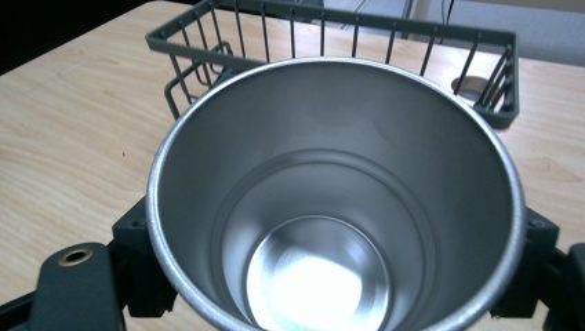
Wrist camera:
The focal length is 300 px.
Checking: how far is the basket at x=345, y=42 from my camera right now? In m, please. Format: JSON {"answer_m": 0.403}
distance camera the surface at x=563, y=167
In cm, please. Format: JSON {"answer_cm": 24.2}
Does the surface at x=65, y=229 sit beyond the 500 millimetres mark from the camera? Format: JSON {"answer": false}
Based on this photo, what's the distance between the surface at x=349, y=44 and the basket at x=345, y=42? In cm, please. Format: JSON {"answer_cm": 0.8}
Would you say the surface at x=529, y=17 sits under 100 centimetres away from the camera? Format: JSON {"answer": false}
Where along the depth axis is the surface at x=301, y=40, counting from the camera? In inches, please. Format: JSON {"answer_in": 16.3}
